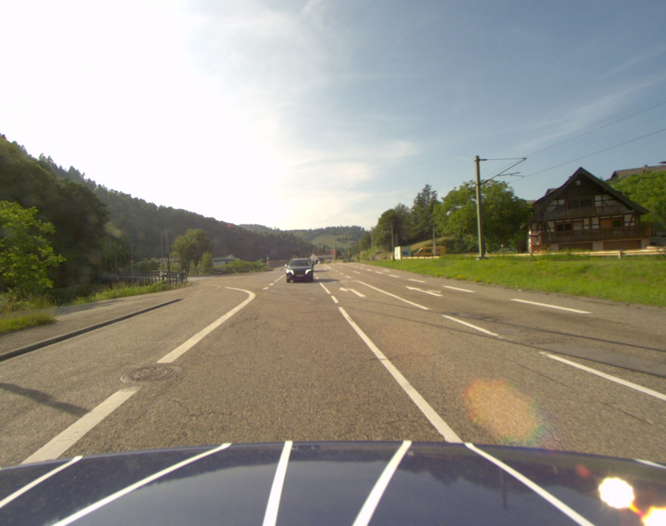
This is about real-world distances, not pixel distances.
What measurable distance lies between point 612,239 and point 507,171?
68.6 feet

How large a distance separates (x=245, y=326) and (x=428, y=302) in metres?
6.97

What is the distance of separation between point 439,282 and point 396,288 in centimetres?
403

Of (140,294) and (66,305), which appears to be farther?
(140,294)

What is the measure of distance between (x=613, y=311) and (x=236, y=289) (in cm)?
1677

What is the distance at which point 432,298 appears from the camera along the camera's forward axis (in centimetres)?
1406

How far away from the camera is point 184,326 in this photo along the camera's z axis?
897 cm

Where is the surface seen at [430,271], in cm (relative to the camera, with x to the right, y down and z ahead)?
(717, 66, 2809)

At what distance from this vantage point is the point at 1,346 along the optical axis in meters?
6.35

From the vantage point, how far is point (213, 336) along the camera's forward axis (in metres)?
7.63

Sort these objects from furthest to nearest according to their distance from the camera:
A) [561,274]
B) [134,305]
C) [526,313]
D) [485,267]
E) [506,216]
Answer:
[506,216] → [485,267] → [561,274] → [134,305] → [526,313]

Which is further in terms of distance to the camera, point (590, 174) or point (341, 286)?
point (590, 174)

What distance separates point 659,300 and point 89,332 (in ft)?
48.5

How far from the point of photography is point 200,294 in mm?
17633

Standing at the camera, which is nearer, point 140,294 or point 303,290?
point 303,290

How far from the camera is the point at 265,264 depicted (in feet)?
164

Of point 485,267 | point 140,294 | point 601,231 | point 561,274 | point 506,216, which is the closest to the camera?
point 561,274

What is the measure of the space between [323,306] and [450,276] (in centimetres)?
1346

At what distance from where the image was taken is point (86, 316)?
10.7m

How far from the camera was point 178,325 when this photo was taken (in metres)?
9.01

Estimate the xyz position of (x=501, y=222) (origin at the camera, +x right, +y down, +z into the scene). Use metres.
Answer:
(23.41, -5.61, 53.61)

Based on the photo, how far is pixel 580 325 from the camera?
878cm

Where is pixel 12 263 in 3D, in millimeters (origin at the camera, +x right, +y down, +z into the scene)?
(-15980, 41, 15513)
